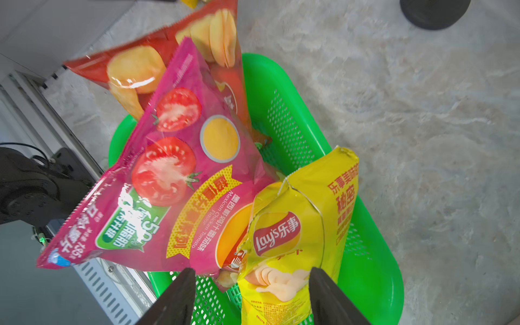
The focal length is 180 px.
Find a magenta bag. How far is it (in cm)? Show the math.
Pixel: (152, 219)
Opposite edges: (120, 157), (240, 237)
Span in the image = sqrt((240 - 120)**2 + (237 - 157)**2) = 144 px
True span ~ 13.2 cm
Distance = focal length * true span / span in the image = 180 * 13.2 / 144 = 16.5 cm
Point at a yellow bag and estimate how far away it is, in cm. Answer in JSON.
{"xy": [295, 239], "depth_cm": 14.8}
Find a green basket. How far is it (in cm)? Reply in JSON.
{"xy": [371, 279], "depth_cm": 23.0}
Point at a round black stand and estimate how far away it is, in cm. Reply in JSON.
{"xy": [432, 15], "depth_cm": 32.8}
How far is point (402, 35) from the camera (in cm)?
34.7
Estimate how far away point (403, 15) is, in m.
0.35
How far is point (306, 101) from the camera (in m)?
0.34
